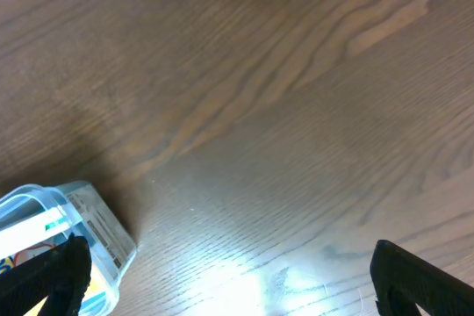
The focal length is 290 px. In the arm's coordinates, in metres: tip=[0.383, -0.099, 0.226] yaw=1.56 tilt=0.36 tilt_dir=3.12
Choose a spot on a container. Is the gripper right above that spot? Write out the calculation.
Container: pixel (28, 222)
Going straight down, the gripper lands at: (230, 173)
Error right in the picture ≈ -0.181 m
Error up in the picture ≈ -0.037 m
Picture right, in the arm's axes = (cos(yaw), sin(yaw)) = (cos(1.56), sin(1.56)) = (0.011, 1.000)
Picture up, in the arm's axes = (-sin(yaw), cos(yaw)) = (-1.000, 0.011)
Move = error right · picture right + error up · picture up = -0.181 · (0.011, 1.000) + (-0.037) · (-1.000, 0.011) = (0.035, -0.181) m
Goal = tip + move = (0.383, -0.099) + (0.035, -0.181) = (0.418, -0.280) m
Length of the move = √(0.035² + (-0.181)²) = 0.184 m
Lined up (within 0.02 m)? 0.184 ≥ 0.02, so no
